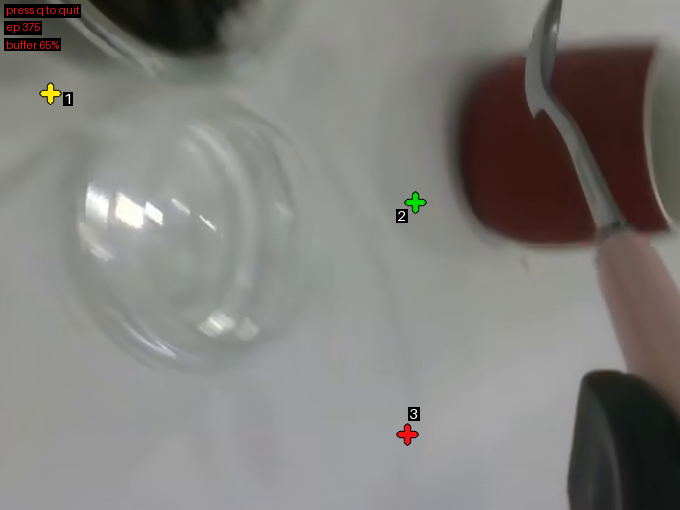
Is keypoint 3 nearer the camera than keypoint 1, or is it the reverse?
keypoint 1
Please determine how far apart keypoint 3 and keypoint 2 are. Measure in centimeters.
approx. 9.9 cm
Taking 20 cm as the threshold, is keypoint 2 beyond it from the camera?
yes
